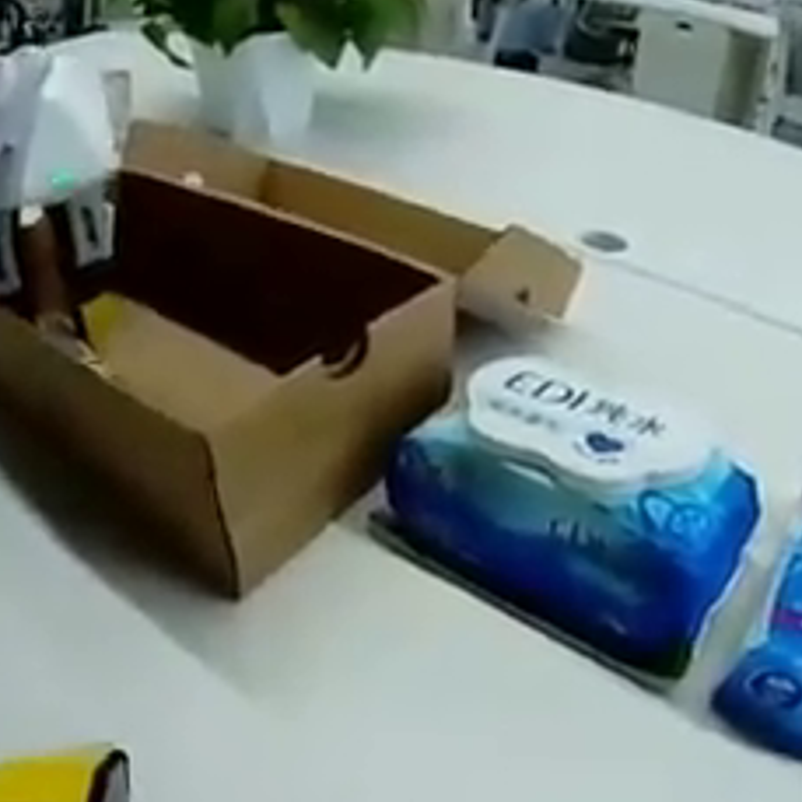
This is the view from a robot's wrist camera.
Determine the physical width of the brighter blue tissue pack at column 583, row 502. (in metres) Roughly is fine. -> It's about 0.13 m across.
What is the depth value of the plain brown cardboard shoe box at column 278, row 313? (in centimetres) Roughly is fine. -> 42 cm.
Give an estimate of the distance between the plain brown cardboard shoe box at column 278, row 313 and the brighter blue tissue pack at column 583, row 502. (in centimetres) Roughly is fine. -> roughly 23 cm
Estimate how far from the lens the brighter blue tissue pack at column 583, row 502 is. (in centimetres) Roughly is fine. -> The brighter blue tissue pack at column 583, row 502 sits about 28 cm away.
